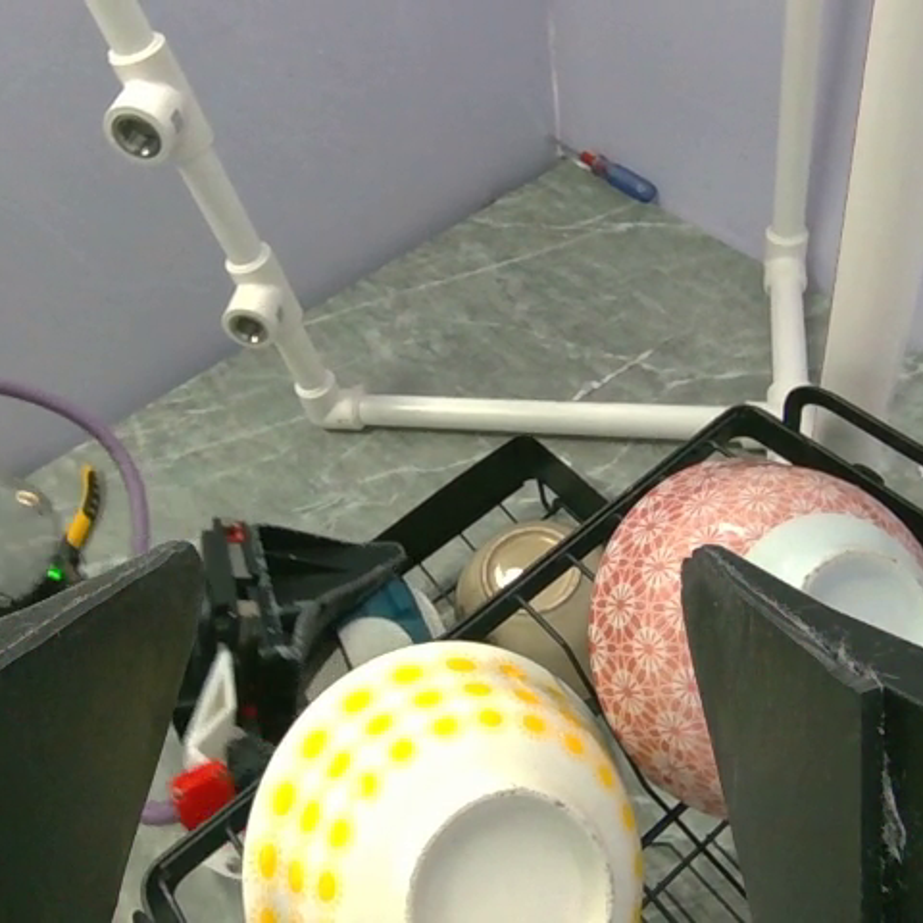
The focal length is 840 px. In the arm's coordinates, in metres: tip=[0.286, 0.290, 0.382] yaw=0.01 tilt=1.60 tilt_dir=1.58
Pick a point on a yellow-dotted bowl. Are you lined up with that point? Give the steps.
Yellow-dotted bowl: at (443, 808)
Going straight down, the gripper lands at: (516, 750)
Offset right in the picture ≈ -0.017 m
Offset up in the picture ≈ -0.016 m
Picture right, in the arm's axes = (cos(yaw), sin(yaw)) = (cos(0.01), sin(0.01)) = (1.000, 0.010)
Picture up, in the arm's axes = (-sin(yaw), cos(yaw)) = (-0.010, 1.000)
Move = offset right × picture right + offset up × picture up = -0.017 × (1.000, 0.010) + (-0.016) × (-0.010, 1.000) = (-0.017, -0.016) m
Target = tip + move = (0.286, 0.290) + (-0.017, -0.016) = (0.269, 0.274) m
Distance to move = √((-0.017)² + (-0.016)²) = 0.023 m
Lined up (within 0.02 m)? 0.023 ≥ 0.02, so no
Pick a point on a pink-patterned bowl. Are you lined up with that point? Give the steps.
Pink-patterned bowl: at (760, 508)
Going straight down, the gripper lands at: (516, 750)
Offset right in the picture ≈ 0.074 m
Offset up in the picture ≈ 0.064 m
Picture right, in the arm's axes = (cos(yaw), sin(yaw)) = (cos(0.01), sin(0.01)) = (1.000, 0.010)
Picture up, in the arm's axes = (-sin(yaw), cos(yaw)) = (-0.010, 1.000)
Move = offset right × picture right + offset up × picture up = 0.074 × (1.000, 0.010) + 0.064 × (-0.010, 1.000) = (0.073, 0.065) m
Target = tip + move = (0.286, 0.290) + (0.073, 0.065) = (0.359, 0.355) m
Distance to move = √(0.073² + 0.065²) = 0.098 m
Lined up (within 0.02 m)? 0.098 ≥ 0.02, so no
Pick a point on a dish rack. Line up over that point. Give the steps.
Dish rack: at (516, 489)
Going straight down, the gripper lands at: (516, 750)
Offset right in the picture ≈ -0.032 m
Offset up in the picture ≈ 0.294 m
Picture right, in the arm's axes = (cos(yaw), sin(yaw)) = (cos(0.01), sin(0.01)) = (1.000, 0.010)
Picture up, in the arm's axes = (-sin(yaw), cos(yaw)) = (-0.010, 1.000)
Move = offset right × picture right + offset up × picture up = -0.032 × (1.000, 0.010) + 0.294 × (-0.010, 1.000) = (-0.035, 0.294) m
Target = tip + move = (0.286, 0.290) + (-0.035, 0.294) = (0.251, 0.584) m
Distance to move = √((-0.035)² + 0.294²) = 0.296 m
Lined up to begin with (within 0.02 m)? 0.296 ≥ 0.02, so no
